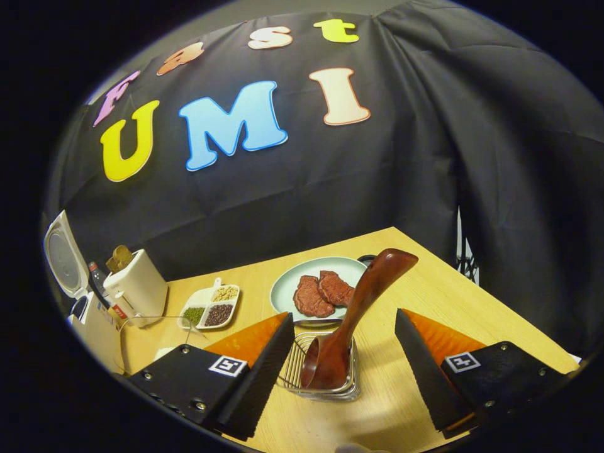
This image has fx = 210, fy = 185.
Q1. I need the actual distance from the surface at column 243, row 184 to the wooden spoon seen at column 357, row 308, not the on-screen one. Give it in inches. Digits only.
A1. 22.6

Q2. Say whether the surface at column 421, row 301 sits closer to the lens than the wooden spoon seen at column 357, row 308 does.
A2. No

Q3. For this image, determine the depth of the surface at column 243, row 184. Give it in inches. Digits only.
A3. 24.0

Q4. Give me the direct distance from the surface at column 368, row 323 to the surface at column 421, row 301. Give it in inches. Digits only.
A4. 3.9

